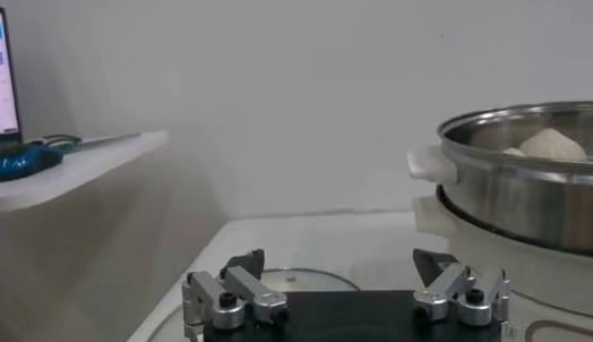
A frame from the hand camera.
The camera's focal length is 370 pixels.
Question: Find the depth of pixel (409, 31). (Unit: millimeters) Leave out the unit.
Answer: 645

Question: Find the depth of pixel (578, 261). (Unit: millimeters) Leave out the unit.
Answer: 262

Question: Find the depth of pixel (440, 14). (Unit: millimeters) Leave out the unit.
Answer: 628

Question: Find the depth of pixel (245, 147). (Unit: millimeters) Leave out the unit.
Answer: 759

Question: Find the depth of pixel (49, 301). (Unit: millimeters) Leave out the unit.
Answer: 952

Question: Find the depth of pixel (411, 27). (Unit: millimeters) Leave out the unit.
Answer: 643

